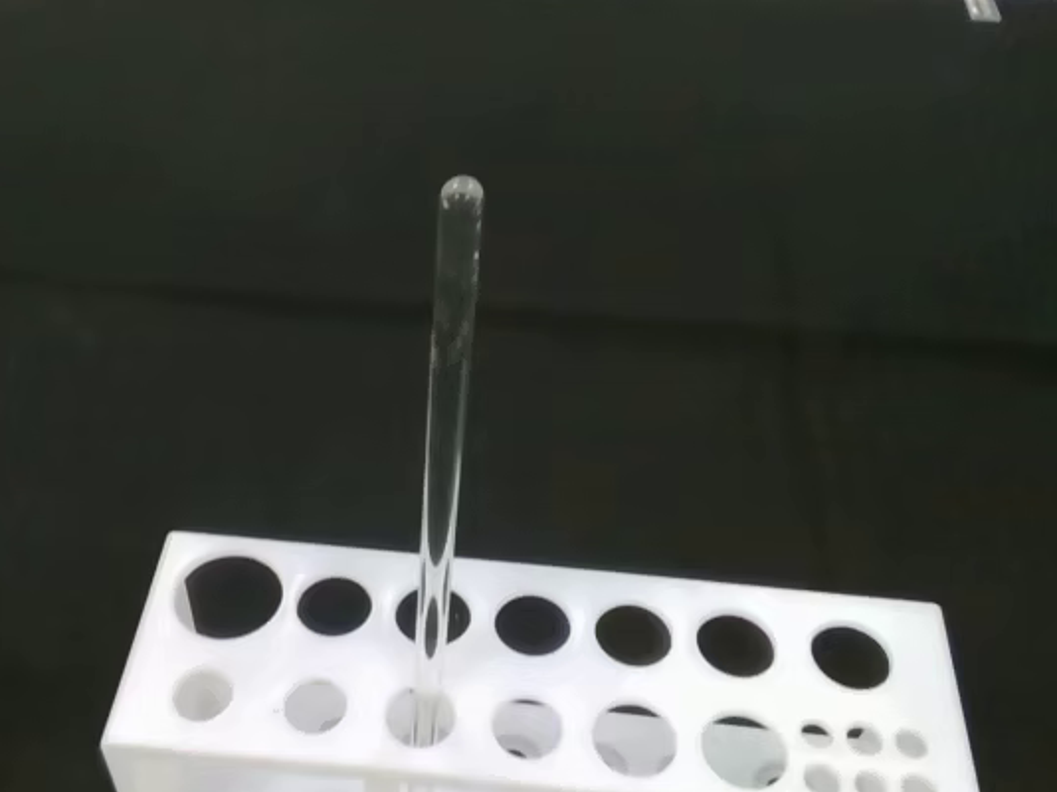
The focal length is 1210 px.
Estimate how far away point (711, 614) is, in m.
0.347
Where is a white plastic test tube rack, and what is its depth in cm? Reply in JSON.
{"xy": [683, 743], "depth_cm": 31.8}
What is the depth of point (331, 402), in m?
0.519
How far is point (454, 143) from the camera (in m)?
0.648
